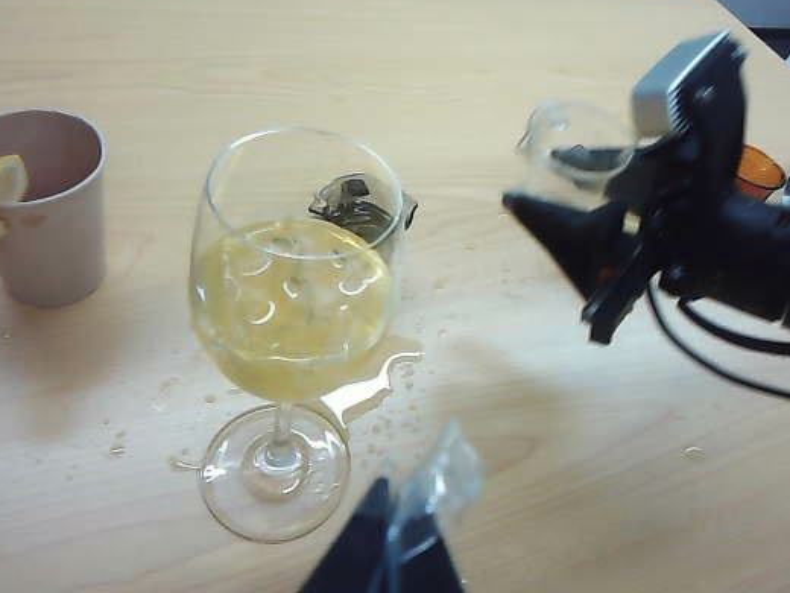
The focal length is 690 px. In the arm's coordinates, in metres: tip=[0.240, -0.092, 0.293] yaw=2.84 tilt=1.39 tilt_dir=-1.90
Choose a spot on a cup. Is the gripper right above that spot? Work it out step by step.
Cup: at (49, 259)
Spot straight below the gripper: below the picture
Gap right in the picture ≈ -0.183 m
Gap up in the picture ≈ 0.224 m
Picture right, in the arm's axes = (cos(yaw), sin(yaw)) = (cos(2.84), sin(2.84)) = (-0.955, 0.297)
Picture up, in the arm's axes = (-sin(yaw), cos(yaw)) = (-0.297, -0.955)
Move = gap right · picture right + gap up · picture up = -0.183 · (-0.955, 0.297) + 0.224 · (-0.297, -0.955) = (0.108, -0.268) m
New position = tip + move = (0.240, -0.092) + (0.108, -0.268) = (0.348, -0.360) m
Length of the move = √(0.108² + (-0.268)²) = 0.289 m
Lined up (within 0.02 m)? 0.289 ≥ 0.02, so no
